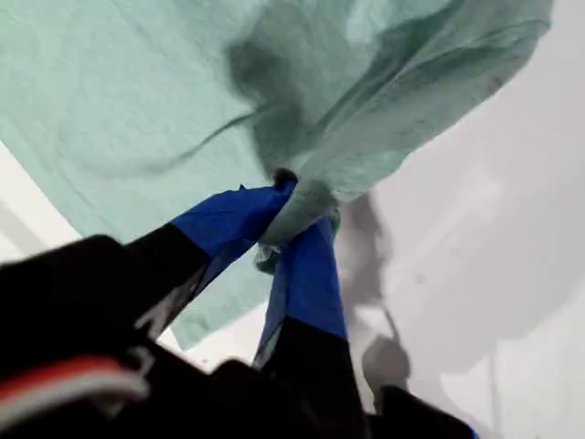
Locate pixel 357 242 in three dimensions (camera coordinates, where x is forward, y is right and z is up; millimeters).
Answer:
(293, 45, -15)

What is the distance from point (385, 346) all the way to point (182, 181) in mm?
186

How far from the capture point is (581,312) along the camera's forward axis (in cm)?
27.4

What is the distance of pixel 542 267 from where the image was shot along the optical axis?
0.268 metres

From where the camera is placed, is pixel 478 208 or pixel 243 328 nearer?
pixel 478 208

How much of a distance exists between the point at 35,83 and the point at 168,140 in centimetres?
9.9

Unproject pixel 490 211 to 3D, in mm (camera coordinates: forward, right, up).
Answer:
(261, 116, 5)

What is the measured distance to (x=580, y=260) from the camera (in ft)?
0.852

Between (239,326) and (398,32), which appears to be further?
(239,326)

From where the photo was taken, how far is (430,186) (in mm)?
263

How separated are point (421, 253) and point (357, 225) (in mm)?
44

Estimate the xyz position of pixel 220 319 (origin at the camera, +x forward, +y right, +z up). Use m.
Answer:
(0.358, -0.055, -0.080)

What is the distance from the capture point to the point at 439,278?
289 mm

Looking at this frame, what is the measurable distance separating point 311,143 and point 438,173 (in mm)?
75

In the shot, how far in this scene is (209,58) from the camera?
10.29 inches

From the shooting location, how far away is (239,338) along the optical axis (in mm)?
363

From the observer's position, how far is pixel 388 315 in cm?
31.4

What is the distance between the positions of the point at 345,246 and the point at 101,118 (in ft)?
0.603

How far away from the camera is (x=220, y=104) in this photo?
27.2 centimetres

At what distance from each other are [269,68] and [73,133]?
15.4 cm
